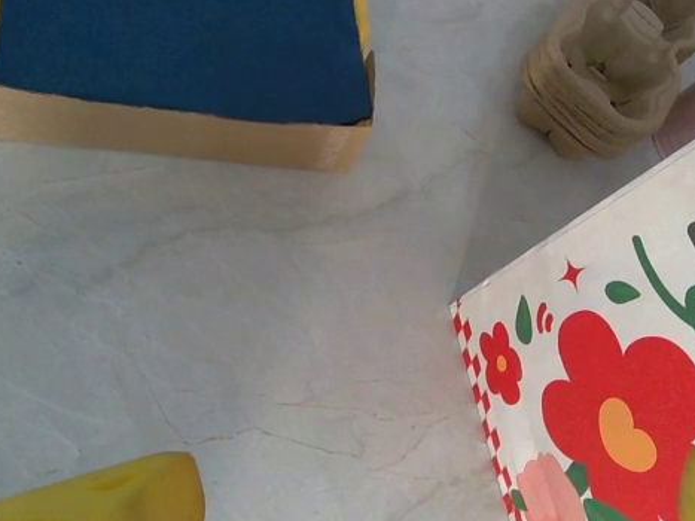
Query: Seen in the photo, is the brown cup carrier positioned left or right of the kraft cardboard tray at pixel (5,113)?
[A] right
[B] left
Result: [A] right
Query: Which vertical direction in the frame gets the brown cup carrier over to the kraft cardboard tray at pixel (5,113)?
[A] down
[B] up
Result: [A] down
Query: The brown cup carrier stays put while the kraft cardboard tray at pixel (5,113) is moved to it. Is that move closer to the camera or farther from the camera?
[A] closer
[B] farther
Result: [B] farther
